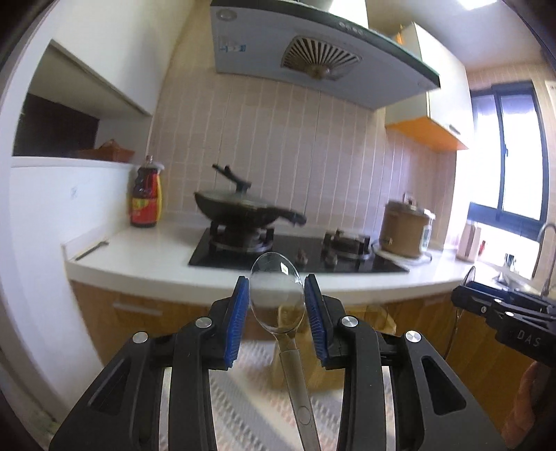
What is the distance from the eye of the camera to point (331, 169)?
1.042 m

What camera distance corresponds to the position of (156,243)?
0.601m

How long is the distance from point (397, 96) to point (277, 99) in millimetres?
599

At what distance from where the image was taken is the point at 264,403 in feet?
0.866

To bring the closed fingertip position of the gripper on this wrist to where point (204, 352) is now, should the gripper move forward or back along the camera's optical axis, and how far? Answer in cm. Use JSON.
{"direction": "back", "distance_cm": 6.5}

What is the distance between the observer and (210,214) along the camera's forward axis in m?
0.636

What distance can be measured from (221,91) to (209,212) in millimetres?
644

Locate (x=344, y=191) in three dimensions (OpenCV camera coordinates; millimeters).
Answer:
(356, -205, 1084)

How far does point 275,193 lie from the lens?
1012mm

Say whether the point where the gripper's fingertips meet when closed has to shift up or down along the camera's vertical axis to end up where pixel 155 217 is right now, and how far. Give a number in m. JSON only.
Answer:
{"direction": "up", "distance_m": 0.086}

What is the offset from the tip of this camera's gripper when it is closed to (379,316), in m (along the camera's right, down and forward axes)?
(0.180, 0.118, 0.192)

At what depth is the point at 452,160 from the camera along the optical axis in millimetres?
1034

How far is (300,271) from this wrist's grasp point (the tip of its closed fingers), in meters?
0.451

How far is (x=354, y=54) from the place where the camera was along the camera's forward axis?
58.5 cm

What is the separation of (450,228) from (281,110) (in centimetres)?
129.3

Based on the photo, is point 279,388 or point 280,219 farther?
point 280,219

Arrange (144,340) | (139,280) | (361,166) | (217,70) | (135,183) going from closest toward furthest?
(144,340) < (139,280) < (135,183) < (217,70) < (361,166)

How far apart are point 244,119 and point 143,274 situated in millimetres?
805

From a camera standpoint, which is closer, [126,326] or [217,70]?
[126,326]

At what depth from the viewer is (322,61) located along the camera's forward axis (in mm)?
658

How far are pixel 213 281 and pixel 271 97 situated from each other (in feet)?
2.911

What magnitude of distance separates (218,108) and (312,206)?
673mm

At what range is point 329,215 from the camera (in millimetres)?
1095

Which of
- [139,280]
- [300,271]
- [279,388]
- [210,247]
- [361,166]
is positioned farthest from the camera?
[361,166]

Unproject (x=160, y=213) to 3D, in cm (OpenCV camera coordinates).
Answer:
(-54.5, -7.5, 88.8)

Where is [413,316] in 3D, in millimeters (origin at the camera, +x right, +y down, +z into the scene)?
(501, 319, 628)

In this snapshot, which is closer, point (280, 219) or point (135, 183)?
point (135, 183)
